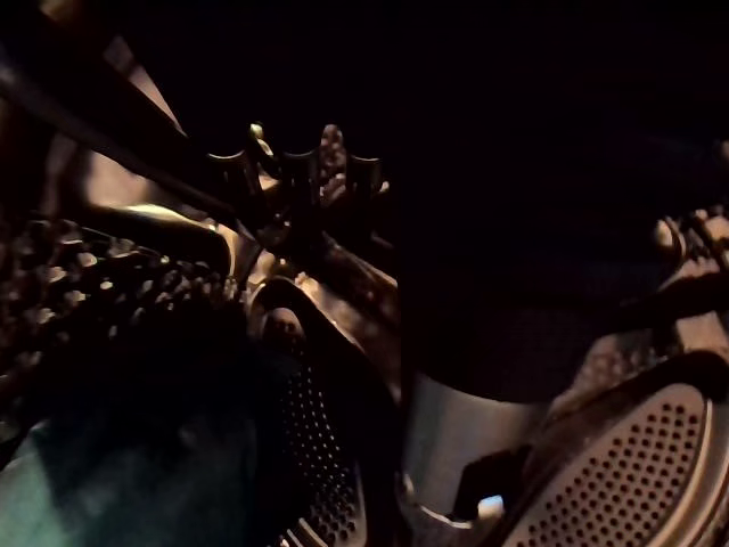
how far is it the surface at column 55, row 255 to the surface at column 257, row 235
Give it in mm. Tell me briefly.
Looks like 80 millimetres.

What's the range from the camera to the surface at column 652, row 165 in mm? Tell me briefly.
The camera is 65 millimetres from the surface at column 652, row 165.

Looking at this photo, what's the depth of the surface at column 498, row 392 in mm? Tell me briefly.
Roughly 100 millimetres from the viewpoint.

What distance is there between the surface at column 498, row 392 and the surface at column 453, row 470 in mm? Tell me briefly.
It comes to 38 millimetres.

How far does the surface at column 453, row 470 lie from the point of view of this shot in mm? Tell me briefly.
The depth is 118 millimetres.

